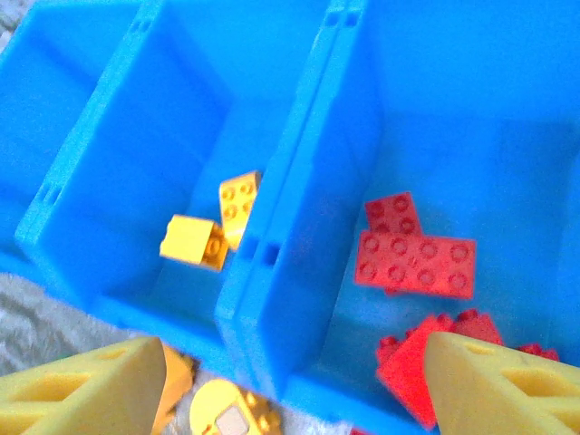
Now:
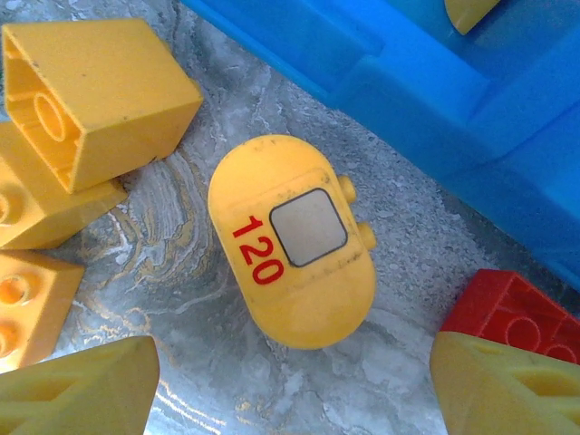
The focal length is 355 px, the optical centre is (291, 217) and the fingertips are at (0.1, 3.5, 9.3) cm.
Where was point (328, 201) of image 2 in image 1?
[237, 411]
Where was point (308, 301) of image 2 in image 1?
out of view
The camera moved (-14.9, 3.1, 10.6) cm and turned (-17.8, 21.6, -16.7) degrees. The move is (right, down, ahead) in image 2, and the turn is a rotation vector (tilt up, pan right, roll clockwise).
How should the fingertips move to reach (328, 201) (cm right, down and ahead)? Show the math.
In image 1: (237, 411)
Lens distortion: small
Corrected for the turn = (237, 411) rotated by (17.8, -21.6, 16.7) degrees = (57, 261)
Shift in x = 57 - 328 = -271 px
Pixels from centre = 57 - 291 = -234 px
Depth = (focal length × move right - pixels from centre × move ahead) / shift = (355 × (-14.9) - (-234) × 10.6) / (-271) = (-5289.5 - (-2480.4)) / (-271) = -2809.1 / (-271) = 10.4 cm
Right of the camera = (x - centre x) × depth / focal length = (328 - 291) × 10.4 / 355 = 1.1 cm
Down from the camera = (y - centre y) × depth / focal length = (201 - 217) × 10.4 / 355 = -0.5 cm
From the fingertips = (right, down, depth) - fingertips = (1.1, -0.5, 10.4) - (0.1, 3.5, 9.3) = (1.0, -4.0, 1.1) cm
Between the fingers? no
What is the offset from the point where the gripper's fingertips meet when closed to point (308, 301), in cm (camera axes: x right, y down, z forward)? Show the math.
In image 1: out of view, so can't triangulate
Depth ≈ 10.0 cm
Right of the camera = (x - centre x) × depth / focal length = (308 - 291) × 10.0 / 355 = 0.5 cm
Down from the camera = (y - centre y) × depth / focal length = (301 - 217) × 10.0 / 355 = 2.4 cm
From the fingertips = (right, down, depth) - fingertips = (0.5, 2.4, 10.0) - (0.1, 3.5, 9.3) = (0.4, -1.1, 0.7) cm
Between the fingers? maybe
